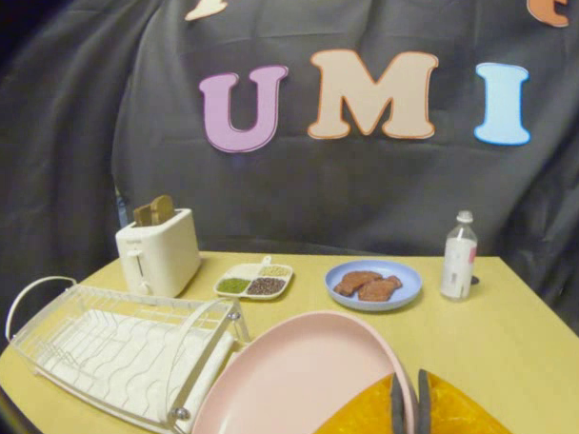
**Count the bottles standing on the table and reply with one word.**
One

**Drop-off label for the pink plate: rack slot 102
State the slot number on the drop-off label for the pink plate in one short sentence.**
The pink plate should go in rack slot 102.

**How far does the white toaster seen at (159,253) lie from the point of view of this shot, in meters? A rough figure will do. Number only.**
0.62

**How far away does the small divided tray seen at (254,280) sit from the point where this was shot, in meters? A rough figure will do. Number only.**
0.71

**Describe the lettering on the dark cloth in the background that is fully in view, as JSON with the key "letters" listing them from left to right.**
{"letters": ["U", "M", "I"]}

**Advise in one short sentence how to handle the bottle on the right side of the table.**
Grip it gently around its middle and keep it upright.

